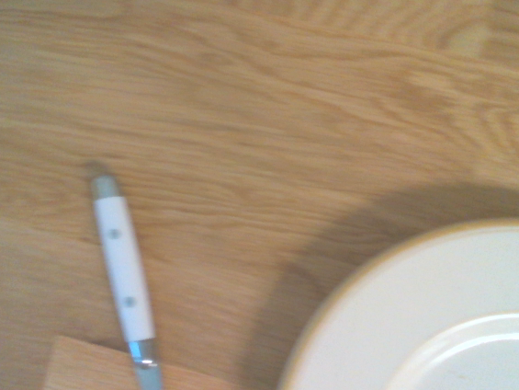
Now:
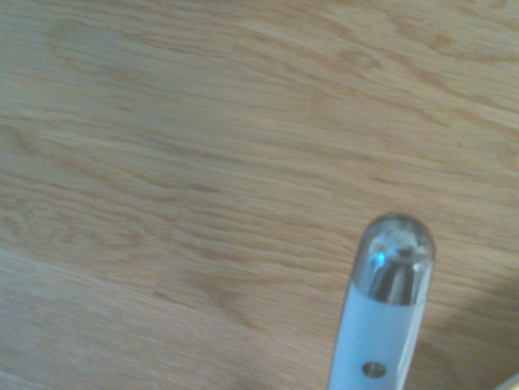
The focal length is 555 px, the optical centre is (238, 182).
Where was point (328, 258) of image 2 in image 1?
[210, 203]
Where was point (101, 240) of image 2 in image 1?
[33, 199]
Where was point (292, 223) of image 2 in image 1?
[183, 179]
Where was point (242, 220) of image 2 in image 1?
[144, 178]
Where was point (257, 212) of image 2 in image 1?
[156, 171]
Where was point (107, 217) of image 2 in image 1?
[38, 181]
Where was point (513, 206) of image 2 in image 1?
[342, 159]
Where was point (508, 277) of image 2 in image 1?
[341, 210]
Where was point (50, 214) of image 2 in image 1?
out of view
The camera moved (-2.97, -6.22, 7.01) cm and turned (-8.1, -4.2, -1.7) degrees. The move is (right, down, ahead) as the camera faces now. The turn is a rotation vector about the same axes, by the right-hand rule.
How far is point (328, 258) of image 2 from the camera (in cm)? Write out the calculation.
Same point in image 1: (210, 203)
Lens distortion: small
Corrected for the turn = (210, 203) rotated by (8.1, 4.2, 1.7) degrees = (251, 124)
Disparity in y = 124 - 258 = -134 px
Pixels from centre = 124 - 182 = -58 px
Depth = (focal length * move down - pixels from centre * move ahead) / disparity = (555 * (-6.22) - (-58) * 7.01) / (-134) = (-3452.1 - (-406.58)) / (-134) = -3045.52 / (-134) = 22.7 cm
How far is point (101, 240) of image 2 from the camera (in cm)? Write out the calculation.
Same point in image 1: (33, 199)
Lens distortion: small
Corrected for the turn = (33, 199) rotated by (8.1, 4.2, 1.7) degrees = (78, 115)
Disparity in y = 115 - 240 = -125 px
Pixels from centre = 115 - 182 = -67 px
Depth = (focal length * move down - pixels from centre * move ahead) / disparity = (555 * (-6.22) - (-67) * 7.01) / (-125) = (-3452.1 - (-469.67)) / (-125) = -2982.43 / (-125) = 23.9 cm
